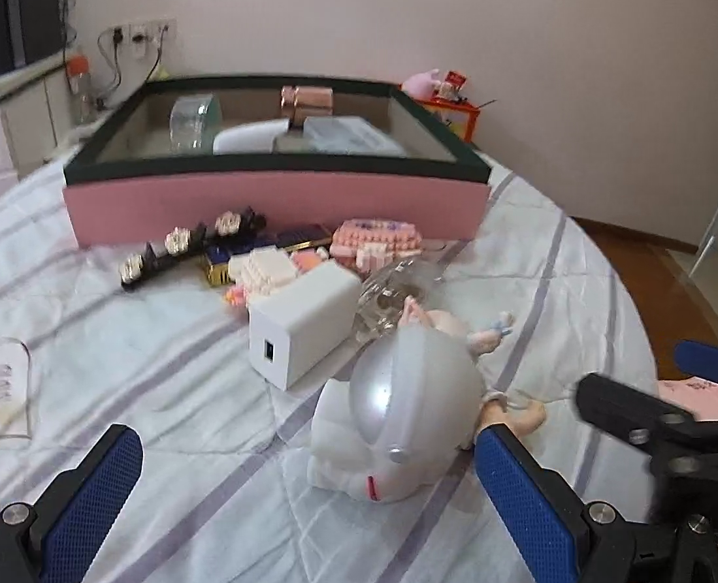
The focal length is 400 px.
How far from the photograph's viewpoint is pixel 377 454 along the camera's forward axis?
4.54 inches

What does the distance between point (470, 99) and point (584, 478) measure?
158.9 centimetres

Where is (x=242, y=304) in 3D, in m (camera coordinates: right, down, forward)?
(-0.058, 0.006, 0.196)

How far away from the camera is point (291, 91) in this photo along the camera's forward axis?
37.0 centimetres

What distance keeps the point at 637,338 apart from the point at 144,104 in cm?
48.8

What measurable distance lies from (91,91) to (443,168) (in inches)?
55.16

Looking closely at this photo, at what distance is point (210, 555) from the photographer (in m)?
0.108

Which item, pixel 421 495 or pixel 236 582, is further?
pixel 421 495

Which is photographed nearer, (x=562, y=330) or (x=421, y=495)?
(x=421, y=495)

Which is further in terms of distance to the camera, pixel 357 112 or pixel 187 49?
pixel 187 49

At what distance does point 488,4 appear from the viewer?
1178 millimetres

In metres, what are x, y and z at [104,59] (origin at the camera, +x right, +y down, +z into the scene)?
(-0.853, -0.844, 1.030)

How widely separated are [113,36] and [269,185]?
1360 mm

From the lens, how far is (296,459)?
0.145m

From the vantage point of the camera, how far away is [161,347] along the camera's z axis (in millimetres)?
171

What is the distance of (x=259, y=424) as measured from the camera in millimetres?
153

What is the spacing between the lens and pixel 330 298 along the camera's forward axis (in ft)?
0.555

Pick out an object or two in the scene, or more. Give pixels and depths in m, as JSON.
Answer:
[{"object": "round bed", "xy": [197, 535], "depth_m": 0.113}, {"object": "pink-and-white building-block model", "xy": [377, 238], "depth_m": 0.220}]
